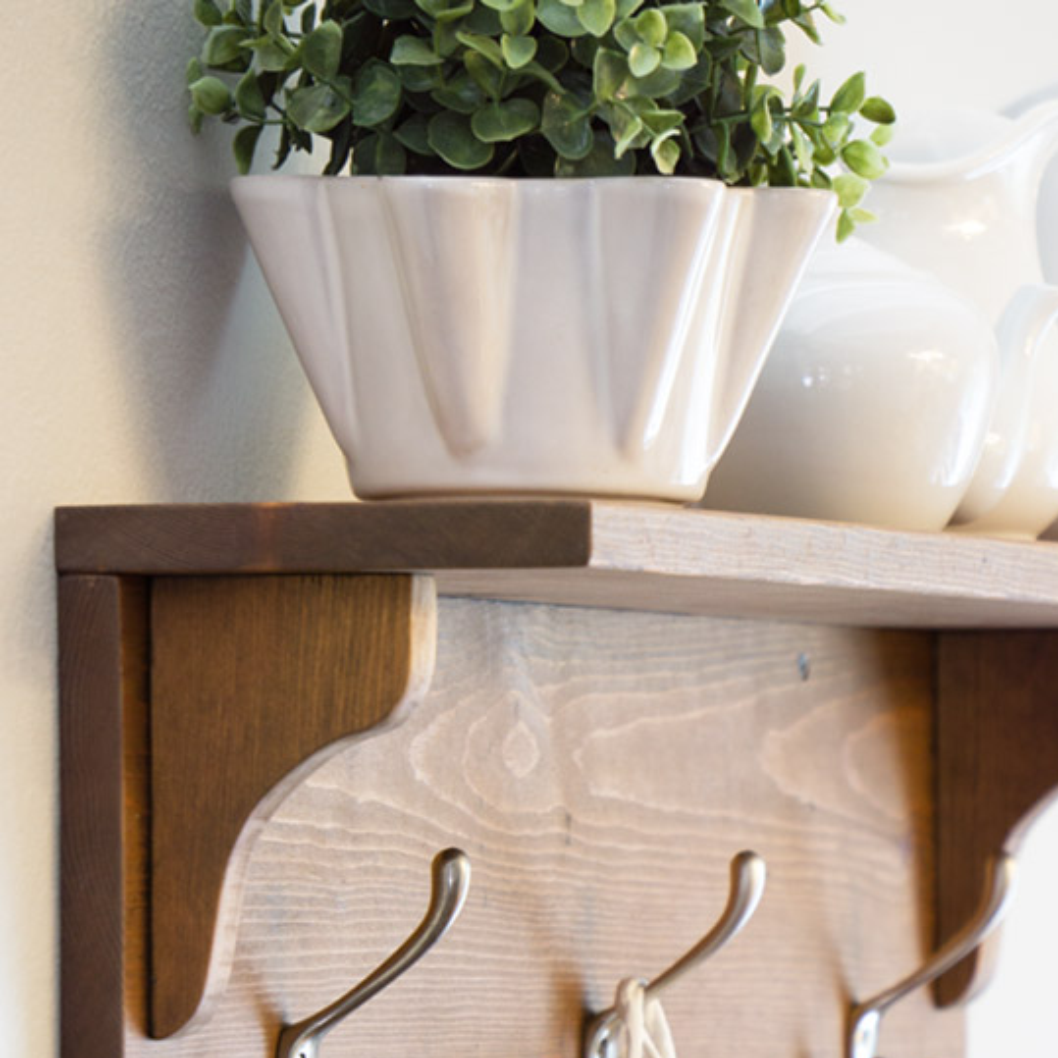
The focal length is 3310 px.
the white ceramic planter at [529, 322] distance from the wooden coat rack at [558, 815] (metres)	0.260
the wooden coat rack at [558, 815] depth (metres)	1.196
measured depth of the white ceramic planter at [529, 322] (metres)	0.986
